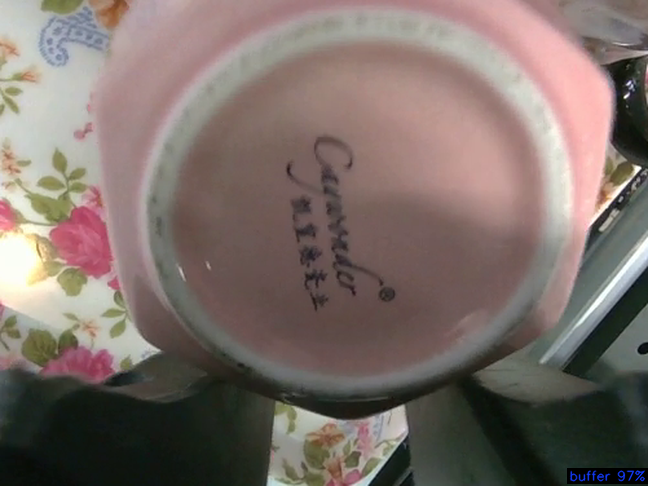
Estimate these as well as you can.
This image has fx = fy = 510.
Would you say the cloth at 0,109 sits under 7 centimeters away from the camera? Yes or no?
No.
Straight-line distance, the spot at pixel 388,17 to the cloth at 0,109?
14.4 centimeters.
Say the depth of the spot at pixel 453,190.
7.2 centimeters.
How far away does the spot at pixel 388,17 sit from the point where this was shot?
6.1 centimeters.
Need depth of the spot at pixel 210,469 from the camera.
7.4 centimeters.
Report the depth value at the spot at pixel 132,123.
6.9 centimeters.
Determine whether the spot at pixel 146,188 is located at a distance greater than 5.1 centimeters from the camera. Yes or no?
Yes.
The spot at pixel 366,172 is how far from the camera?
7.0 centimeters.
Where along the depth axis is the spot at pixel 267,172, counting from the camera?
7.0 centimeters.
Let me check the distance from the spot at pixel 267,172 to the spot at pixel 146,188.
1.7 centimeters.
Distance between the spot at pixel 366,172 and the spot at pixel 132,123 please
3.3 centimeters.
